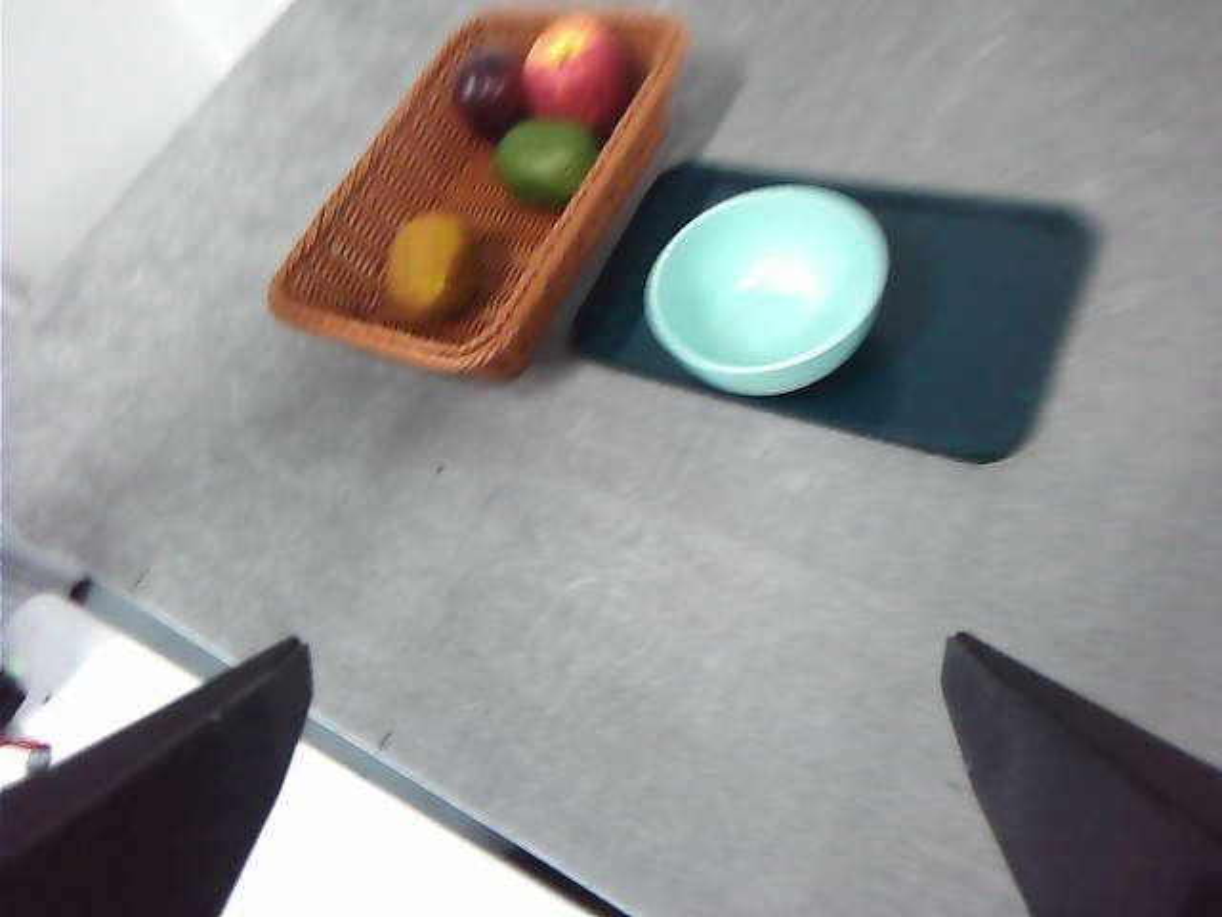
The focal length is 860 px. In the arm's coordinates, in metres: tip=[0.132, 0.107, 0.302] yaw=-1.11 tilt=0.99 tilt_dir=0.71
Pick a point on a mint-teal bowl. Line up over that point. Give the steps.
Mint-teal bowl: at (766, 287)
Where the gripper would land: (871, 896)
Gap right in the picture ≈ -0.009 m
Gap up in the picture ≈ 0.306 m
Picture right, in the arm's axes = (cos(yaw), sin(yaw)) = (cos(-1.11), sin(-1.11)) = (0.445, -0.896)
Picture up, in the arm's axes = (-sin(yaw), cos(yaw)) = (0.896, 0.445)
Move = gap right * picture right + gap up * picture up = -0.009 * (0.445, -0.896) + 0.306 * (0.896, 0.445) = (0.270, 0.144) m
Target = tip + move = (0.132, 0.107) + (0.270, 0.144) = (0.402, 0.251) m
Length of the move = sqrt(0.270^2 + 0.144^2) = 0.306 m
Lined up to begin with (within 0.02 m)? 0.306 >= 0.02, so no
